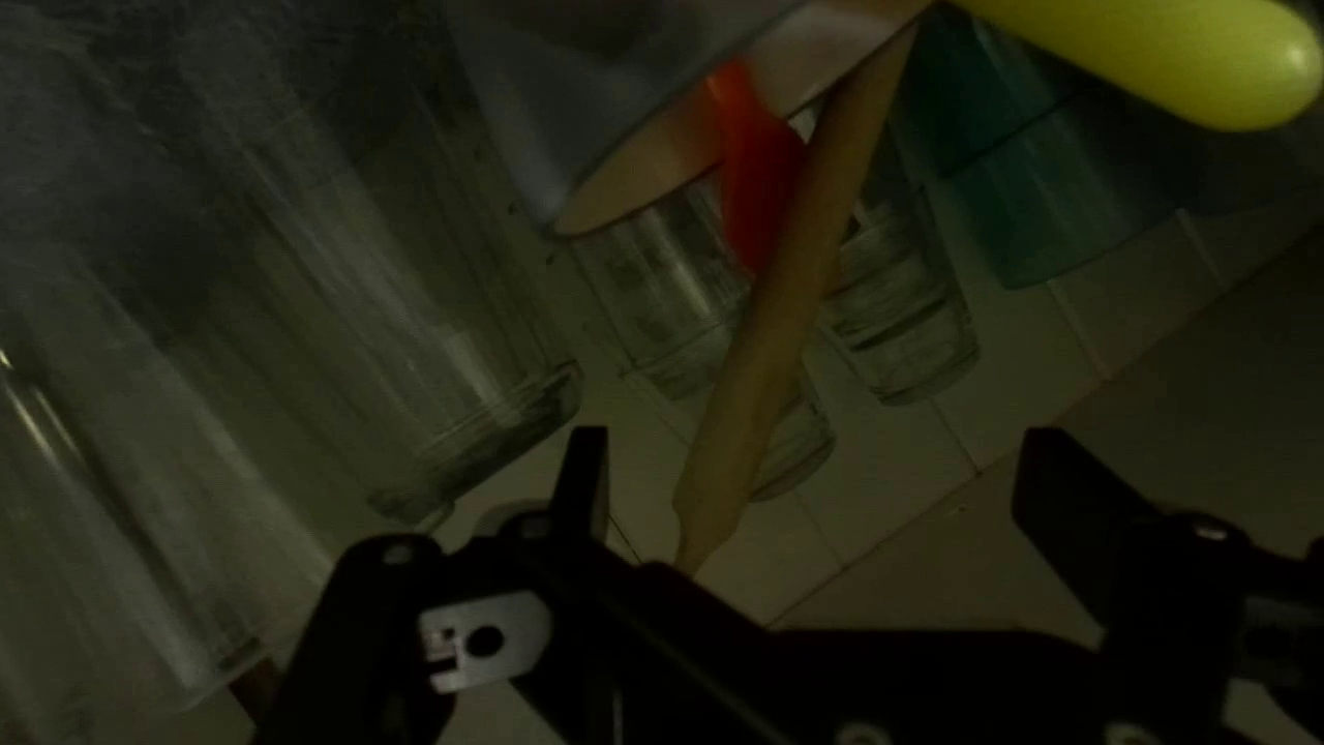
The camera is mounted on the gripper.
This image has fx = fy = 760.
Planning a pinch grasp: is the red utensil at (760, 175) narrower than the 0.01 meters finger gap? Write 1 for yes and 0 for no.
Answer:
0
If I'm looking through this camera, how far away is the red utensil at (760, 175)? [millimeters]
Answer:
180 millimeters, roughly.
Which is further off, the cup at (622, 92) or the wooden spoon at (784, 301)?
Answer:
The wooden spoon, it's more distant.
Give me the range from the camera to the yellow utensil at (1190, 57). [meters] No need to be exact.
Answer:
It's 0.09 meters away.
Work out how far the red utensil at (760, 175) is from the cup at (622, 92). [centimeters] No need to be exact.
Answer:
Estimated: 9 centimeters.
